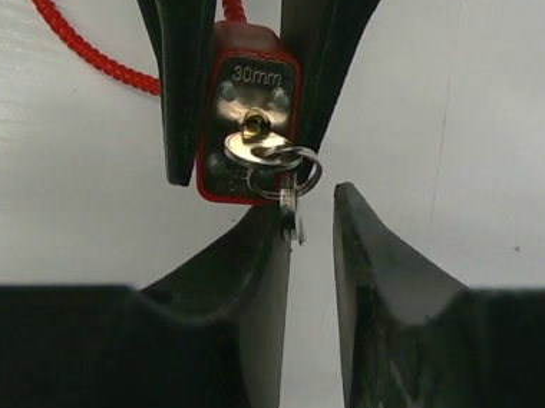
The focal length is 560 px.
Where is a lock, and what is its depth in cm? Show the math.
Location: (256, 80)
Edge pixels: (206, 109), (295, 120)
Apparent span = sqrt((295 - 206)^2 + (120 - 109)^2) = 90 px
True span ≈ 1.8 cm
Distance = focal length * true span / apparent span = 560 * 1.8 / 90 = 11.2 cm
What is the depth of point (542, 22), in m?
0.29
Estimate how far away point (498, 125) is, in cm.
27.4
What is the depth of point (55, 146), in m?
0.18
